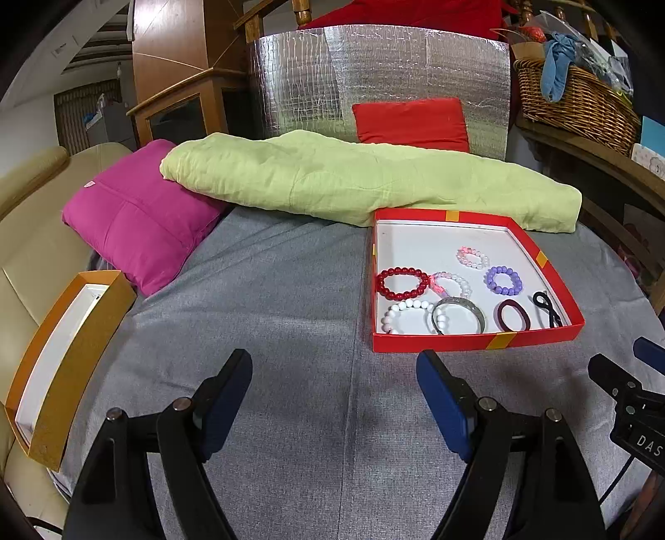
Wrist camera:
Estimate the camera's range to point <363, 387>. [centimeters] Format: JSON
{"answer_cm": 21.5}
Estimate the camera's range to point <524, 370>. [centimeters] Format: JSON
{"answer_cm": 19.3}
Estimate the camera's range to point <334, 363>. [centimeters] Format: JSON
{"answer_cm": 23.9}
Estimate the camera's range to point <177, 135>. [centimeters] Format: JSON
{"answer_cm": 70.8}
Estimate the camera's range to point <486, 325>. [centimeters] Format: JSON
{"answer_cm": 24.2}
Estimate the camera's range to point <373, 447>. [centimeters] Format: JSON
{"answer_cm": 17.1}
